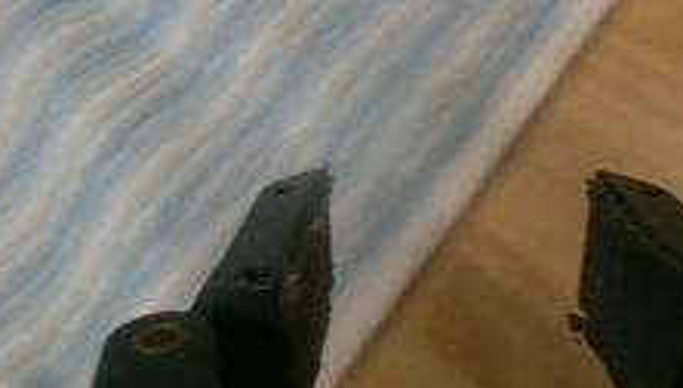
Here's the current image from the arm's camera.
Q1. I'd like the distance from the camera to the hem at (543, 90).
A1. 14.7 centimeters

Q2. Between point (469, 121) and point (653, 232), which is at greater depth?
A2. point (469, 121)

Q3. Depth-wise, which is further back, point (158, 13) or point (610, 315)?
A3. point (158, 13)

